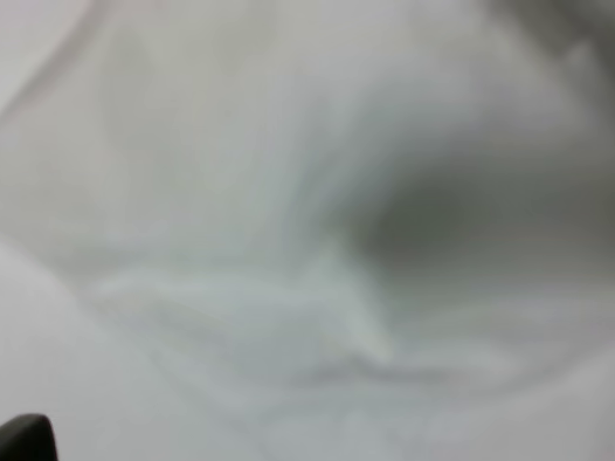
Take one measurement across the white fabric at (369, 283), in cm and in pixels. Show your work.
Actual span: about 18.6 cm
Endpoints: (240, 432), (563, 60)
Span in the image = sqrt((563 - 240)^2 + (432 - 60)^2) = 493 px
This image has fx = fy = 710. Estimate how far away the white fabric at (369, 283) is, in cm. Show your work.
Distance from the camera = focal length * actual span / span in the image = 710 * 18.6 / 493 = 26.8 cm
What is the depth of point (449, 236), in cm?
26.4
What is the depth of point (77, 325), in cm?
28.3
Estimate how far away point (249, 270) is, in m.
0.27
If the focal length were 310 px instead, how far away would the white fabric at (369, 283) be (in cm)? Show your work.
Distance from the camera = focal length * actual span / span in the image = 310 * 18.6 / 493 = 11.7 cm
